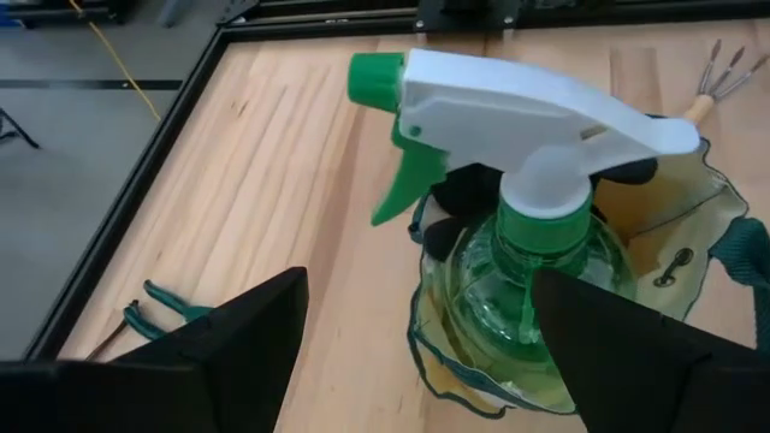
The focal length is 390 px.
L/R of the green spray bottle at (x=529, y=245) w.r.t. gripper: right
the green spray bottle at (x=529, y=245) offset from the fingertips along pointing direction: 4.8 cm
